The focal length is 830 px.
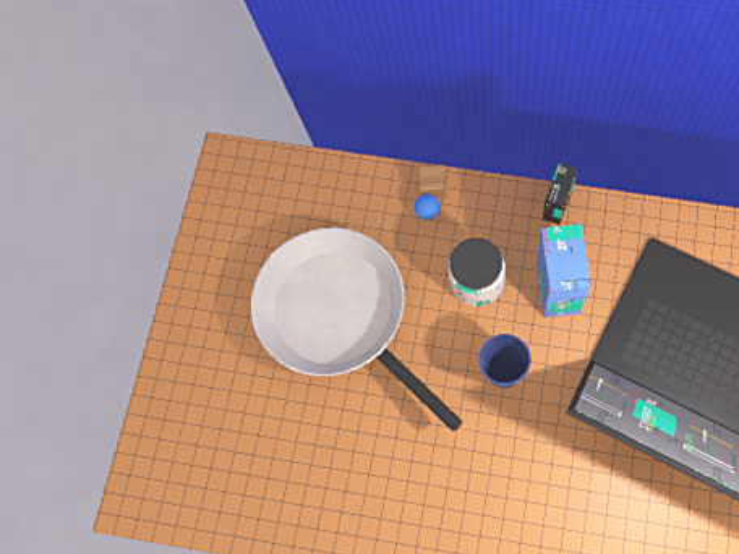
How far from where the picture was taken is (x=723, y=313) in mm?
1241

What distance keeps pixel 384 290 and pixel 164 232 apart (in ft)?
3.56

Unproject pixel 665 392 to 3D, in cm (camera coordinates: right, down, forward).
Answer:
(45.2, 17.7, 122.0)

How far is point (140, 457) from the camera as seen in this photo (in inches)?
52.27

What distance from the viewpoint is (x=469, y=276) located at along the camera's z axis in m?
1.23

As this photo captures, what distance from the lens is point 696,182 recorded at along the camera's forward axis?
6.103 feet

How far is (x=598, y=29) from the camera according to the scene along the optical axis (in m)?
1.40

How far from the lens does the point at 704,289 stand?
1257 mm

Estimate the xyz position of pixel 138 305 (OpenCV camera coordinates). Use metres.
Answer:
(-0.581, 0.073, 2.213)

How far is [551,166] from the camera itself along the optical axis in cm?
195.0

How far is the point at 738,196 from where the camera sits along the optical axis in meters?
1.88

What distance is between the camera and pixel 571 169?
49.99 inches

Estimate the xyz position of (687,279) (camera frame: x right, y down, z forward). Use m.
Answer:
(0.506, 0.004, 1.265)
